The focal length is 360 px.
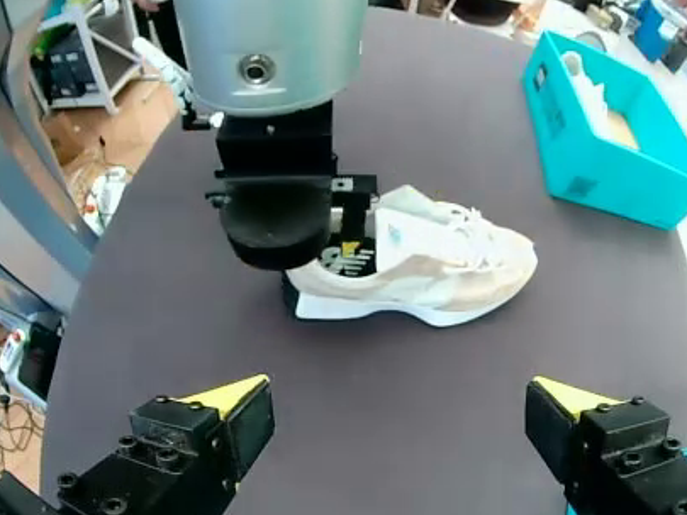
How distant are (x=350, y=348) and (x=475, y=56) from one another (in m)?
0.70

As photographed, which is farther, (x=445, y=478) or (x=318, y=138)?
(x=445, y=478)

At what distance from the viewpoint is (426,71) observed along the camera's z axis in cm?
62.9

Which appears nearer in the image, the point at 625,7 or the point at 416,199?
the point at 416,199

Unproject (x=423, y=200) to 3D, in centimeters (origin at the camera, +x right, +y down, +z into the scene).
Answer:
(8.0, -5.8, 35.1)

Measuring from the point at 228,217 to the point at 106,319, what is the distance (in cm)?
31.1

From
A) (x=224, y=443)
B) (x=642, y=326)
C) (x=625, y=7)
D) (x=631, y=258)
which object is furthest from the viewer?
(x=625, y=7)

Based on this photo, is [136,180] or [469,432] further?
[136,180]

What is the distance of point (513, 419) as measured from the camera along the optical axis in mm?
333

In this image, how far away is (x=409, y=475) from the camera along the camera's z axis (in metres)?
0.31

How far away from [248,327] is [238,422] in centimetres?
30.7

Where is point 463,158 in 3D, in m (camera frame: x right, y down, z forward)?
(0.183, -0.154, 0.514)

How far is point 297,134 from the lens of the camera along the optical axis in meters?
0.19

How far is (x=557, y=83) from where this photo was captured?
479 mm

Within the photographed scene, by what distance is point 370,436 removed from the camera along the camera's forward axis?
32.9 cm

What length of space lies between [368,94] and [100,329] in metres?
0.56

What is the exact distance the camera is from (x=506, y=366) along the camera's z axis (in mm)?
363

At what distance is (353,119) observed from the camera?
1.790 ft

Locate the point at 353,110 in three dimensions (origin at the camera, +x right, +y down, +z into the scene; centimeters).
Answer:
(1.1, -24.2, 55.7)

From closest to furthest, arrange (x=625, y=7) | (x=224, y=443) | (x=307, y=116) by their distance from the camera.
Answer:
(x=224, y=443) < (x=307, y=116) < (x=625, y=7)

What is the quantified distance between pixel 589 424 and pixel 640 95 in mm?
888

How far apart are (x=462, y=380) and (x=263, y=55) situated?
1.159ft

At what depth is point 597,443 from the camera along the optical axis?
57 millimetres
